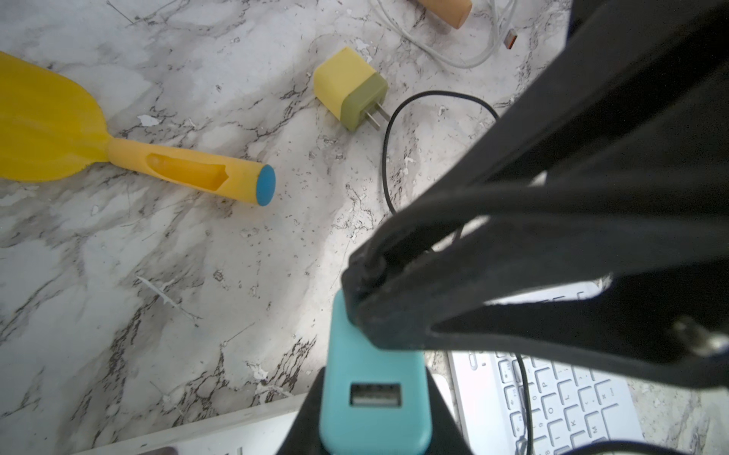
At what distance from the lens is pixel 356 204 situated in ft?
0.663

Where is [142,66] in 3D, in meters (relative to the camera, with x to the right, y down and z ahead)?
(-0.169, -0.116, 0.192)

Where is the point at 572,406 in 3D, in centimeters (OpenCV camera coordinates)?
(16.0, 12.8, 19.9)

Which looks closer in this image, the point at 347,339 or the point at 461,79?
the point at 347,339

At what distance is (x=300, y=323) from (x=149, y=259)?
0.345 ft

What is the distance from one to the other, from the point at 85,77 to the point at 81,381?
0.624ft

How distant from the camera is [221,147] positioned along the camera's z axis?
190mm

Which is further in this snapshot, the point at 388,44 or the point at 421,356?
the point at 388,44

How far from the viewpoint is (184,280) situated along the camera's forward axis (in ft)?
0.548

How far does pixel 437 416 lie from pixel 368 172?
0.170 m

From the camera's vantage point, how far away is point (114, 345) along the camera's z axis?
15.2 centimetres

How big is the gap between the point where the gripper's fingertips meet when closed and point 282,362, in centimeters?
9.7

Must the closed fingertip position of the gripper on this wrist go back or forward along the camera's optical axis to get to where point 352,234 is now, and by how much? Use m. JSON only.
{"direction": "forward", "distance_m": 0.101}

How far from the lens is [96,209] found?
16.6 cm

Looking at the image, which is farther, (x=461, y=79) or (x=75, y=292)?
(x=461, y=79)

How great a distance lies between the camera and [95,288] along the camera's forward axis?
0.514 feet

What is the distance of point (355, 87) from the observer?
19.3cm

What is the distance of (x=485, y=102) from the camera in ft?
0.825

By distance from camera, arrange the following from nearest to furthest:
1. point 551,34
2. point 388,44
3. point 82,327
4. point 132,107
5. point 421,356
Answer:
point 421,356, point 82,327, point 132,107, point 388,44, point 551,34

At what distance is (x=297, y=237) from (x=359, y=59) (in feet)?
0.454

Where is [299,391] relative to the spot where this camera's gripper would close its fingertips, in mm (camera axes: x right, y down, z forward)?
(-45, 48, 72)

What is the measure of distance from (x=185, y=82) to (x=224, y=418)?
0.222m

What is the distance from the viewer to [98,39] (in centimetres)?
19.0

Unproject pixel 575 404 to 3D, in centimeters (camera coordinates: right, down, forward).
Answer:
(16.3, 12.7, 20.1)

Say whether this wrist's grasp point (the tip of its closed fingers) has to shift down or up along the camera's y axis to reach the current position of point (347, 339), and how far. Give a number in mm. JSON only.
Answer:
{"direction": "up", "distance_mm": 23}

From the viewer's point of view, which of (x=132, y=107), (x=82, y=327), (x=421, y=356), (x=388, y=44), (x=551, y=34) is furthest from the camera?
(x=551, y=34)

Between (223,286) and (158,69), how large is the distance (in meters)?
0.164
